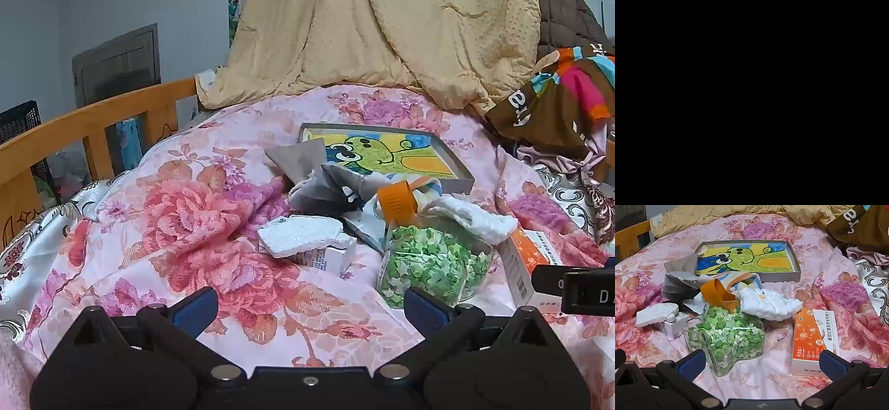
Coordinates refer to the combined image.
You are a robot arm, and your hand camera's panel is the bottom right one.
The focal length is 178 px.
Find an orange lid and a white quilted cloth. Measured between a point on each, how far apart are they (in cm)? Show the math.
Orange lid: pixel (717, 292), depth ≈ 34.1 cm
White quilted cloth: pixel (772, 303), depth ≈ 31.9 cm
Offset in the image plane ≈ 11.0 cm
Depth offset = 34.1 − 31.9 = 2.2 cm
Distance = √(offset in the image plane² + depth offset²) = √(11.0² + 2.2²) = 11.2 cm
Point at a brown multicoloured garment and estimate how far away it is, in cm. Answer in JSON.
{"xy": [887, 214], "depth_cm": 40.5}
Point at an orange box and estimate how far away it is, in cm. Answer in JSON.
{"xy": [812, 338], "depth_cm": 27.7}
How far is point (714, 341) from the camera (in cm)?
27.2
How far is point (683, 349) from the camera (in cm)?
29.3
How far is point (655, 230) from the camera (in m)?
0.697
